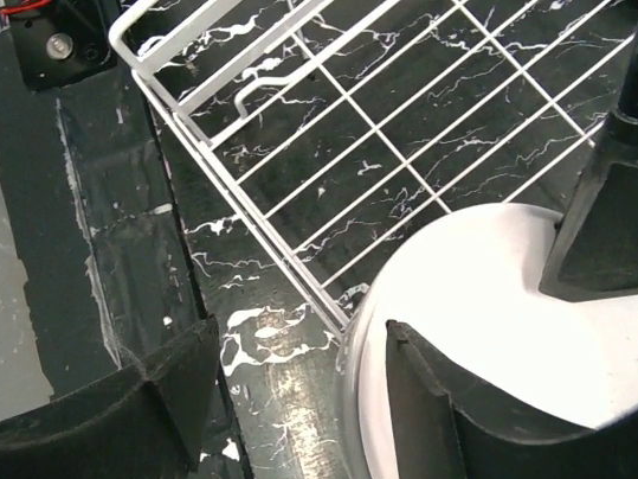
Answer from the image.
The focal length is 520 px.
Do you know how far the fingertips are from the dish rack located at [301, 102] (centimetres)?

24.0 centimetres.

